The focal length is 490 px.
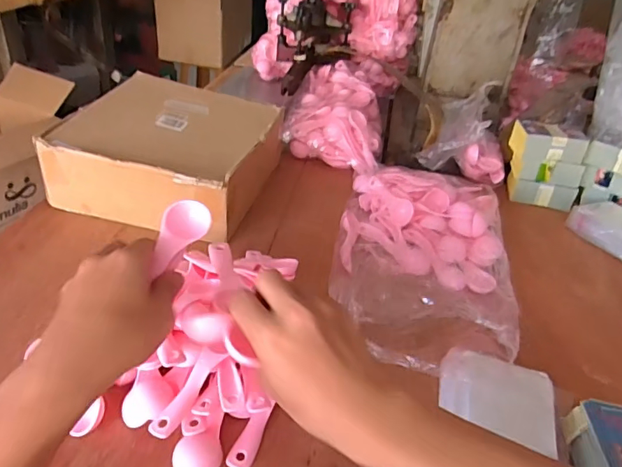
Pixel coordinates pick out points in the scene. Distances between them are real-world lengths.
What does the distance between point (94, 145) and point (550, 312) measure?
624 millimetres

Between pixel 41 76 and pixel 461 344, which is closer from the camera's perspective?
pixel 461 344

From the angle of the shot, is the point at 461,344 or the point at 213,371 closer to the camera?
the point at 213,371

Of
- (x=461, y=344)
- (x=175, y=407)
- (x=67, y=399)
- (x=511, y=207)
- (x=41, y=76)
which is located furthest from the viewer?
(x=41, y=76)

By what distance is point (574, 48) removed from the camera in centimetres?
169.0

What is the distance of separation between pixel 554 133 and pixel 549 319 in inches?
13.12

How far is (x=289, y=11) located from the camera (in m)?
1.138

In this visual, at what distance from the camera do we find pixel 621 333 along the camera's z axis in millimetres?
570

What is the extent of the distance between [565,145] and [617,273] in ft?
0.698

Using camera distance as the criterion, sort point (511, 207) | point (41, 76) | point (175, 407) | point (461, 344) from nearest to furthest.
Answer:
point (175, 407) → point (461, 344) → point (511, 207) → point (41, 76)

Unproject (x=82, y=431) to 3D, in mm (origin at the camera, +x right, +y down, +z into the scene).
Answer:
(-188, 163, 400)

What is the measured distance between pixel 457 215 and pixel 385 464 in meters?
0.424

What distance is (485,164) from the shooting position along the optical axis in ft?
2.717

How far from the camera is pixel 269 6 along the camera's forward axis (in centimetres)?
130.3

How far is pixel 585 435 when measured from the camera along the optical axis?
0.419 metres

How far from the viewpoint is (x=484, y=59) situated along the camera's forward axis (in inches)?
42.21

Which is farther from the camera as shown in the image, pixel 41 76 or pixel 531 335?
pixel 41 76

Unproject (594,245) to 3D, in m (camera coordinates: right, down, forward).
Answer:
(0.424, 0.018, 0.724)

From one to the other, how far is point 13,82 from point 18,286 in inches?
88.13

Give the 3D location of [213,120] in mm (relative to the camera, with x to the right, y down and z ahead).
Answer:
(-150, -172, 744)

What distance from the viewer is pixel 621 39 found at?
2.516 feet

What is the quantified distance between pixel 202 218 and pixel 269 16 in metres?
1.068

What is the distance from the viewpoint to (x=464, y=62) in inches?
42.55
